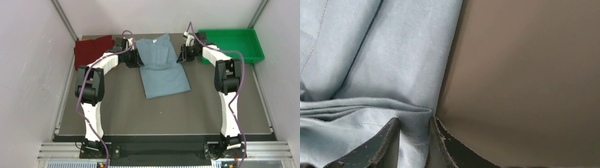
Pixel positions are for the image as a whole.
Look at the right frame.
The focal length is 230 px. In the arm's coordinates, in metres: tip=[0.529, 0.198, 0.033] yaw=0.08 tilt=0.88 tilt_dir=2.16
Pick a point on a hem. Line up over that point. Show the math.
Hem: pixel (416, 125)
Where the gripper would land: (413, 122)
Error right in the picture: about 0.003 m
Error up in the picture: about 0.000 m
Picture right, in the arm's axes = (cos(yaw), sin(yaw)) = (cos(0.08), sin(0.08)) = (0.997, 0.080)
Picture up, in the arm's axes = (-sin(yaw), cos(yaw)) = (-0.080, 0.997)
Move = error right * picture right + error up * picture up = 0.003 * (0.997, 0.080) + 0.000 * (-0.080, 0.997) = (0.003, 0.000) m
Goal = tip + move = (0.529, 0.198) + (0.003, 0.000) = (0.532, 0.198) m
Length of the move = sqrt(0.003^2 + 0.000^2) = 0.003 m
Already lined up (within 0.02 m)? 0.003 < 0.02, so yes
